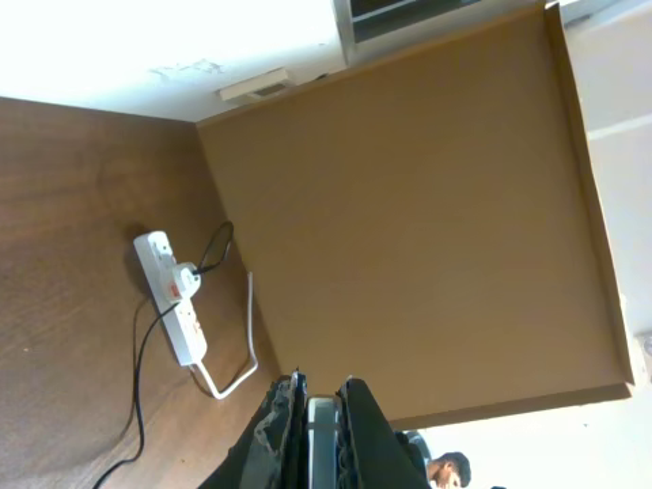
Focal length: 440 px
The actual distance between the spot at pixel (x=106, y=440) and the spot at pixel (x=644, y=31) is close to 2644 millimetres.
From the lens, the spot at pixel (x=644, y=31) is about 2051 millimetres away.
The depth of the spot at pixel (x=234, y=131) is 998 millimetres.
